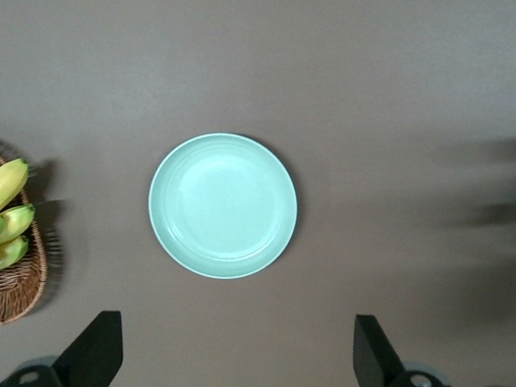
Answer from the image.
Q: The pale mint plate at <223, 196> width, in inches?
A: Somewhere near 8 inches.
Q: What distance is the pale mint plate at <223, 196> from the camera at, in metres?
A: Roughly 0.54 metres.
